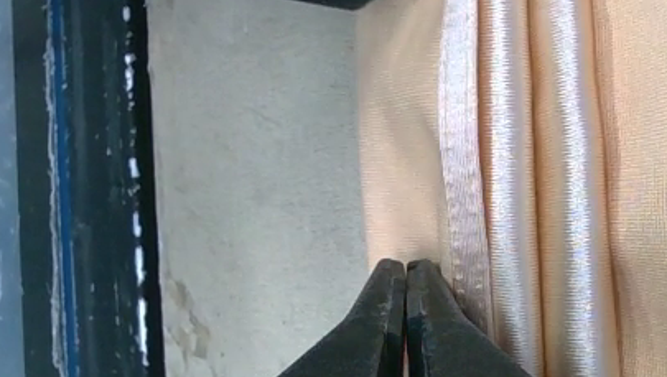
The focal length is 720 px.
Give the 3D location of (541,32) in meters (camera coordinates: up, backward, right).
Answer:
(0.027, -0.122, 0.036)

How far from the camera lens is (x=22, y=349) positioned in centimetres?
34.3

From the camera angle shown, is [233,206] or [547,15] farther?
[233,206]

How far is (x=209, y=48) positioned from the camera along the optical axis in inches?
9.16

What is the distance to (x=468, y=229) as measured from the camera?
12.5 cm

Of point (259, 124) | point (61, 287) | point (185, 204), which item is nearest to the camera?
point (259, 124)

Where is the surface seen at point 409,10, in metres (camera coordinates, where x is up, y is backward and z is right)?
(0.036, -0.145, 0.016)

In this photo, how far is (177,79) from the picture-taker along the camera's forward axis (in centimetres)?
24.9

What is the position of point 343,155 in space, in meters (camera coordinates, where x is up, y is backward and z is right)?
(0.008, -0.182, 0.003)

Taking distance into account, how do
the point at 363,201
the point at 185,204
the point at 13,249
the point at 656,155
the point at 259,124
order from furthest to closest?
1. the point at 13,249
2. the point at 185,204
3. the point at 259,124
4. the point at 363,201
5. the point at 656,155

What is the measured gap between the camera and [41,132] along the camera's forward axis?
0.326 metres

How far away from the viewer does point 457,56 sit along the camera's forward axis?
127mm

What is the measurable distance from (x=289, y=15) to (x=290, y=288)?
0.075m

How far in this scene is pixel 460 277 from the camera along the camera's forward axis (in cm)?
12.7

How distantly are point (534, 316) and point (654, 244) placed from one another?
2.3 centimetres

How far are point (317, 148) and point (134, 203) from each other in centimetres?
10.5

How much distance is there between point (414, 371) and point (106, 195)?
8.70 inches

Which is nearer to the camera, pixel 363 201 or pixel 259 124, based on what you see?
pixel 363 201

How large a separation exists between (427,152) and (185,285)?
0.131 meters

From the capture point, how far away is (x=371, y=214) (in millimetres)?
157

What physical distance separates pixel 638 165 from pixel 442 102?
0.120 ft

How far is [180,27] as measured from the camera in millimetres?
248
